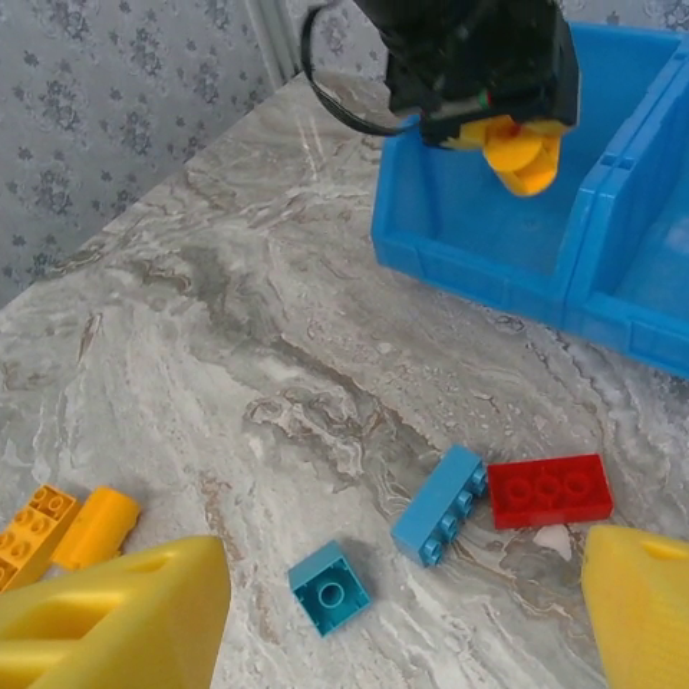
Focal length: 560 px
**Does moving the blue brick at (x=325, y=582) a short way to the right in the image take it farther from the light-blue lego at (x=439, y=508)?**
No.

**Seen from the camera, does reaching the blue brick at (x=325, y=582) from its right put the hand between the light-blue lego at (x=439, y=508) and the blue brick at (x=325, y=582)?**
Yes.

